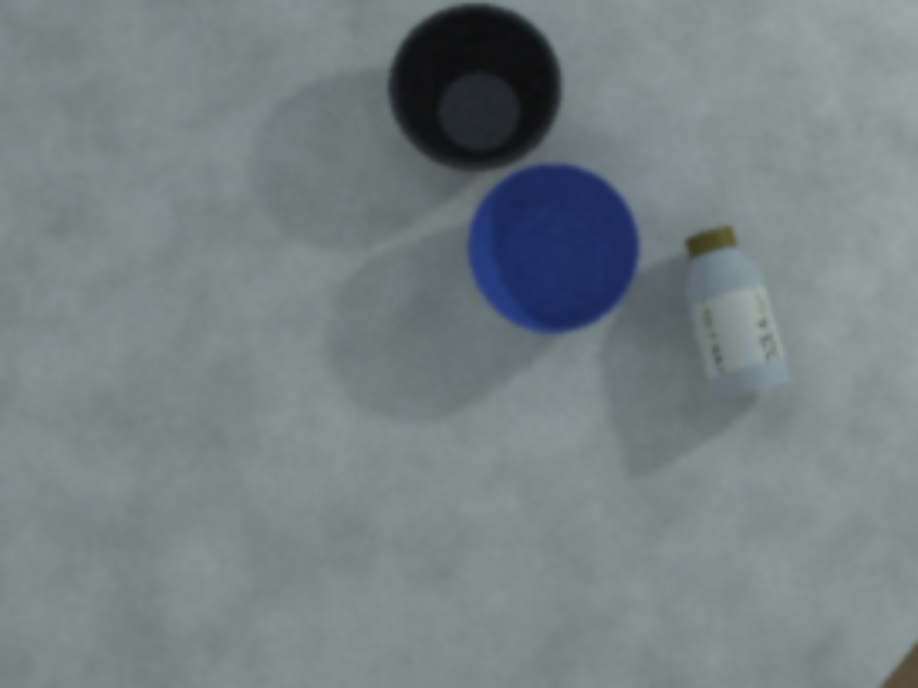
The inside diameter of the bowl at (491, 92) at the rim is 0.095 m.
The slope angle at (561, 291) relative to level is 1 deg.
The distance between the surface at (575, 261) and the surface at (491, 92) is 0.123 m.
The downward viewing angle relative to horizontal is 82 deg.
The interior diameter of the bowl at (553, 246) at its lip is 0.098 m.
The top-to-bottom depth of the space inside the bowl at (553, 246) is 0.046 m.
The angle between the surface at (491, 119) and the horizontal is 1 deg.
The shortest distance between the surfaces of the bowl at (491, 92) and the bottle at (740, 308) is 0.105 m.
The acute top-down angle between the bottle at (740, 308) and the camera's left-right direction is 76 deg.
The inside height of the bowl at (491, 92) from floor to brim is 0.046 m.
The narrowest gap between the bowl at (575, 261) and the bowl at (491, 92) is 0.007 m.
